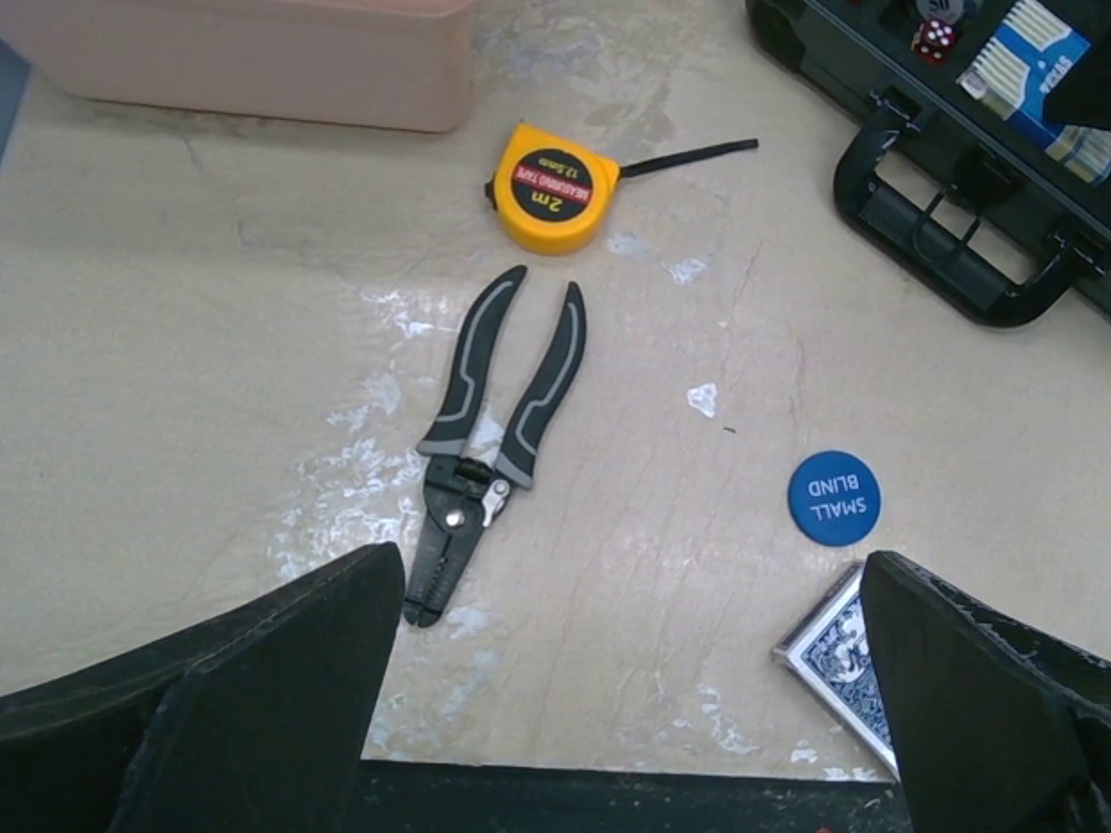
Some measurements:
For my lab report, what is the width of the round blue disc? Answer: Roughly 0.049 m.
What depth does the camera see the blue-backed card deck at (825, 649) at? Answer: Roughly 0.363 m.
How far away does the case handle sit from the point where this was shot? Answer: Roughly 0.418 m.
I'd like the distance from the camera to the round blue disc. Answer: Roughly 0.395 m.
